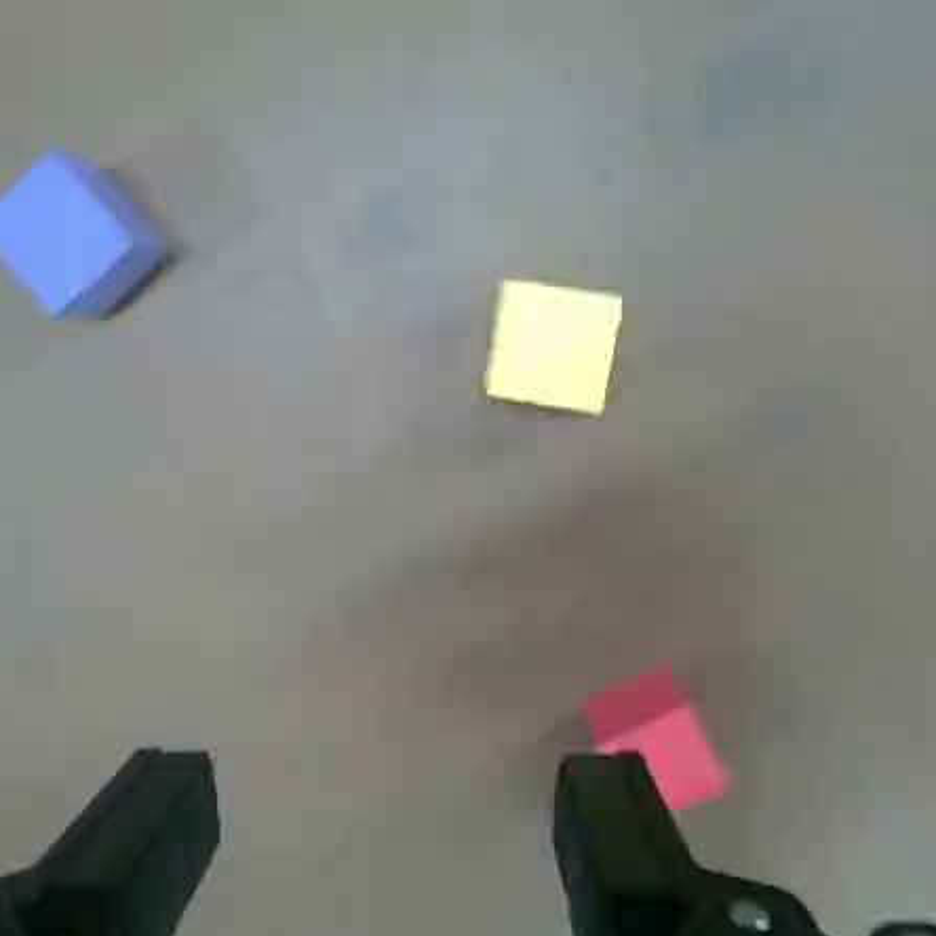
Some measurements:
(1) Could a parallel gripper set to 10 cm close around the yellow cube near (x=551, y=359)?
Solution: yes
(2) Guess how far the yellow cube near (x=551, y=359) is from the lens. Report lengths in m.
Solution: 0.428 m
